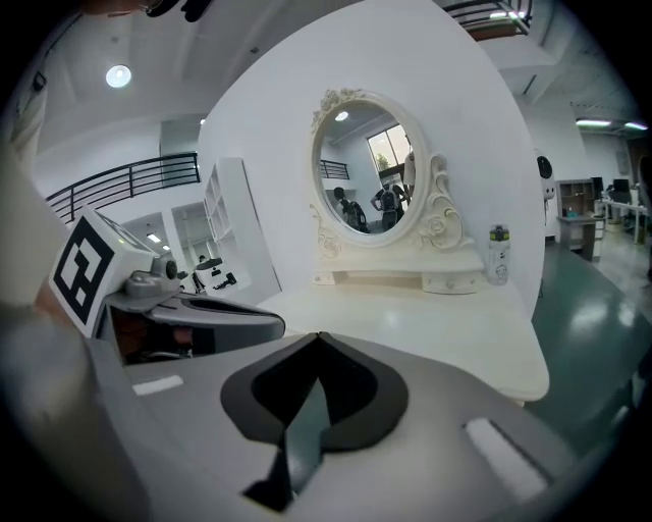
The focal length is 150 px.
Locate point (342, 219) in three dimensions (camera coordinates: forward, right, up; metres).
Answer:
(0.723, 0.093, 0.192)

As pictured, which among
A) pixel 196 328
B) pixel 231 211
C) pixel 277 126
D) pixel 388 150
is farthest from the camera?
pixel 231 211

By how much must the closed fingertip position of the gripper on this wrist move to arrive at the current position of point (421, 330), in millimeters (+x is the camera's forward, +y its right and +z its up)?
(197, 234, -113)

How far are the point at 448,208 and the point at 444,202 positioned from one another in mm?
23

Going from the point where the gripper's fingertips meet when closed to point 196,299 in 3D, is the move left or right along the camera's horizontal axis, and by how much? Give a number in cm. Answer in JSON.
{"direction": "left", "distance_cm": 10.7}

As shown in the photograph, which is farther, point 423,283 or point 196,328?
point 423,283

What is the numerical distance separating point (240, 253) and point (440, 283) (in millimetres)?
1320

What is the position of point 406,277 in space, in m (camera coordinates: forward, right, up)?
(0.560, 0.329, -0.072)

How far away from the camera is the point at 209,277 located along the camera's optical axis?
209.3 cm

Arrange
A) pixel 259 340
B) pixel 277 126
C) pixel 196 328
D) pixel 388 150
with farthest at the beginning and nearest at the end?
pixel 277 126
pixel 388 150
pixel 259 340
pixel 196 328

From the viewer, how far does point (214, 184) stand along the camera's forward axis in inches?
46.71

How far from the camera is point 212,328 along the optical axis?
0.281 ft

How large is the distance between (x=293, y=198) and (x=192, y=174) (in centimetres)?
343.5

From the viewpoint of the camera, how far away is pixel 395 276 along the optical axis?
0.593 metres

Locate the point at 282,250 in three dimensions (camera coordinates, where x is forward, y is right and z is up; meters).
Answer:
(1.155, -0.313, 0.071)

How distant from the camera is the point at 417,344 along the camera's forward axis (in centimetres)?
27.5

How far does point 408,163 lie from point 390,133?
135 mm

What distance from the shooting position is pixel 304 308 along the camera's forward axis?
58.9 cm

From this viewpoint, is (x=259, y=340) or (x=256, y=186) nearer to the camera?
(x=259, y=340)

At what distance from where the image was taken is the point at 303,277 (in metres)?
1.078

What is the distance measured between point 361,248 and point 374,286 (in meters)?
0.183

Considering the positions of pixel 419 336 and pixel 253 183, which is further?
pixel 253 183

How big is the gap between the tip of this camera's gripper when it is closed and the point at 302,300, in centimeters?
58.3

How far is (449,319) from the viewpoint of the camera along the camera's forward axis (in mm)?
295

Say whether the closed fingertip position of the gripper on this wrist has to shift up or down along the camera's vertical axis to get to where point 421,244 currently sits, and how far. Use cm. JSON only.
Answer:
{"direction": "up", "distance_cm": 10.8}

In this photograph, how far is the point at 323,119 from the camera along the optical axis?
1.767ft

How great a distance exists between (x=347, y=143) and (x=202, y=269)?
2.620 m
